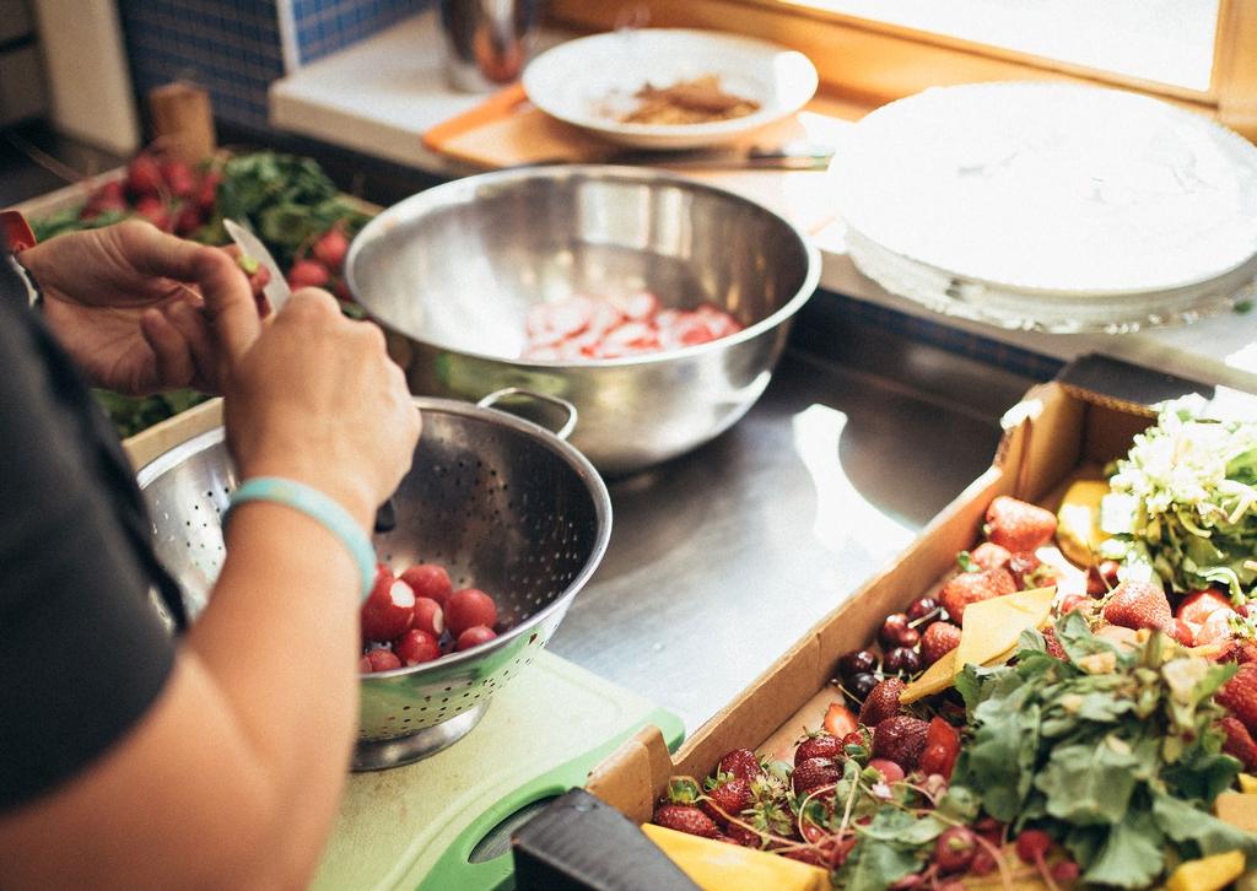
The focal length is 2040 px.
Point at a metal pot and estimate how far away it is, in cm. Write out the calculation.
Location: (587, 249)
Endpoints: (346, 264), (791, 317)
Apparent size = sqrt((791 - 346)**2 + (317 - 264)**2) = 448 px
Actual size ~ 33.0 cm
Depth = focal length * actual size / apparent size = 2040 * 33.0 / 448 = 150.3 cm
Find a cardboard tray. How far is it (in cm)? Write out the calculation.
Location: (807, 671)
Endpoints: (626, 813), (1144, 374)
Apparent size = sqrt((1144 - 626)**2 + (813 - 374)**2) = 679 px
Actual size ~ 41.6 cm
Depth = focal length * actual size / apparent size = 2040 * 41.6 / 679 = 125.0 cm
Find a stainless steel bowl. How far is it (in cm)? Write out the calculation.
Location: (443, 519)
Endpoints: (157, 538), (598, 561)
Apparent size = sqrt((598 - 157)**2 + (561 - 538)**2) = 442 px
Actual size ~ 26.6 cm
Depth = focal length * actual size / apparent size = 2040 * 26.6 / 442 = 122.8 cm
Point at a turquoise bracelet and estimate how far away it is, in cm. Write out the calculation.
Location: (314, 512)
Endpoints: (247, 480), (375, 556)
Apparent size = sqrt((375 - 247)**2 + (556 - 480)**2) = 149 px
Actual size ~ 6.6 cm
Depth = focal length * actual size / apparent size = 2040 * 6.6 / 149 = 90.4 cm
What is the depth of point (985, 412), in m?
1.481
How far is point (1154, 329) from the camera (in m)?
1.336
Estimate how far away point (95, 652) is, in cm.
80.9
